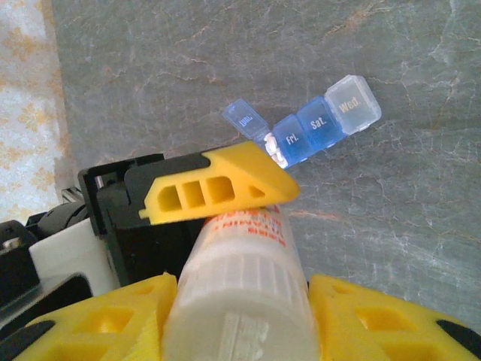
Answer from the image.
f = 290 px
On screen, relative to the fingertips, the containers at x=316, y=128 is higher.
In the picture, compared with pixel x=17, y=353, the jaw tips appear higher.
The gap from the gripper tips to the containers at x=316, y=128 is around 18 cm.
